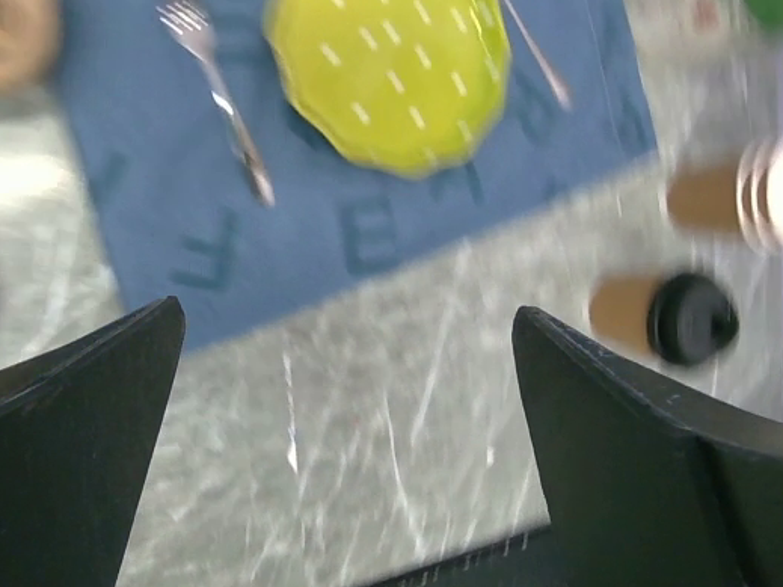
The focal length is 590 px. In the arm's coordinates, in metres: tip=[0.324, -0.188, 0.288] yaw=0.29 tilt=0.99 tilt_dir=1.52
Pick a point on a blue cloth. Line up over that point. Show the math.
Blue cloth: pixel (187, 234)
Going straight down, the gripper lands at: (178, 278)
Error right in the picture ≈ 0.005 m
Error up in the picture ≈ 0.028 m
Picture right, in the arm's axes = (cos(yaw), sin(yaw)) = (cos(0.29), sin(0.29)) = (0.958, 0.286)
Picture up, in the arm's axes = (-sin(yaw), cos(yaw)) = (-0.286, 0.958)
Move = error right · picture right + error up · picture up = 0.005 · (0.958, 0.286) + 0.028 · (-0.286, 0.958) = (-0.003, 0.028) m
New position = tip + move = (0.324, -0.188) + (-0.003, 0.028) = (0.321, -0.160) m
Distance to move = √((-0.003)² + 0.028²) = 0.028 m
Lined up before moving (within 0.02 m)? 0.028 ≥ 0.02, so no
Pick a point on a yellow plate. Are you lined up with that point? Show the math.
Yellow plate: pixel (386, 29)
Going straight down, the gripper lands at: (178, 278)
Error right in the picture ≈ 0.145 m
Error up in the picture ≈ 0.186 m
Picture right, in the arm's axes = (cos(yaw), sin(yaw)) = (cos(0.29), sin(0.29)) = (0.958, 0.286)
Picture up, in the arm's axes = (-sin(yaw), cos(yaw)) = (-0.286, 0.958)
Move = error right · picture right + error up · picture up = 0.145 · (0.958, 0.286) + 0.186 · (-0.286, 0.958) = (0.086, 0.220) m
New position = tip + move = (0.324, -0.188) + (0.086, 0.220) = (0.410, 0.032) m
Distance to move = √(0.086² + 0.220²) = 0.236 m
Lined up (within 0.02 m)? 0.236 ≥ 0.02, so no
